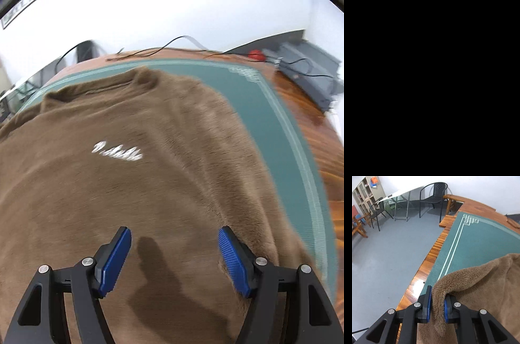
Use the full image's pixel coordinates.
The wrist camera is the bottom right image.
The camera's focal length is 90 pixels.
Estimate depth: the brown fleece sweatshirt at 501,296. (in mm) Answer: 137 mm
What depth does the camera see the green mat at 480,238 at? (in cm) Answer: 27.6 cm
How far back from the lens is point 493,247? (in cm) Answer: 25.1 cm
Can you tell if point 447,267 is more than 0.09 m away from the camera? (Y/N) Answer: Y
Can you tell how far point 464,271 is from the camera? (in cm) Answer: 11.5 cm
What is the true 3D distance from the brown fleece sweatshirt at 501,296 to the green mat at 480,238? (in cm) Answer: 21.3 cm
